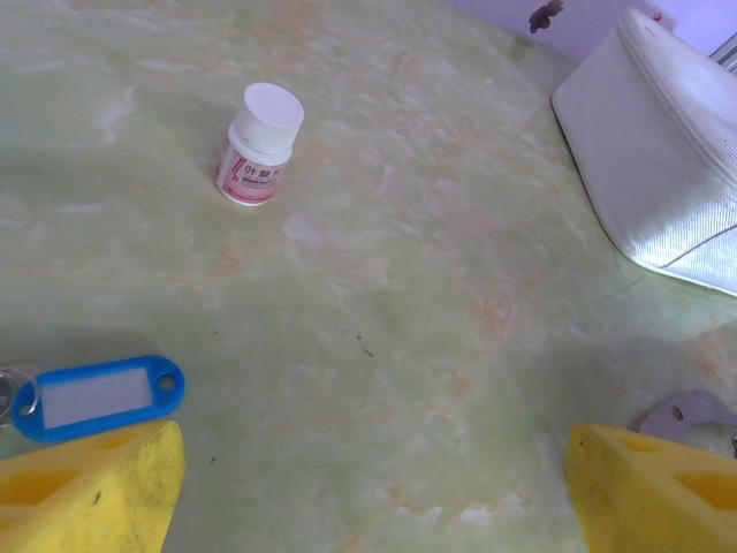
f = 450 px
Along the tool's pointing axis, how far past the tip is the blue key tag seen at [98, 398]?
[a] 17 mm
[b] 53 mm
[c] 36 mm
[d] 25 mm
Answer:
c
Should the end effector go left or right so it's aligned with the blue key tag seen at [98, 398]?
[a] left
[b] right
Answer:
a
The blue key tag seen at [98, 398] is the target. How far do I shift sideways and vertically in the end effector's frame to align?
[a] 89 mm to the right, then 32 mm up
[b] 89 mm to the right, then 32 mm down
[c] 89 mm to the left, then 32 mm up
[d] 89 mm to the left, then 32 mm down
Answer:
d
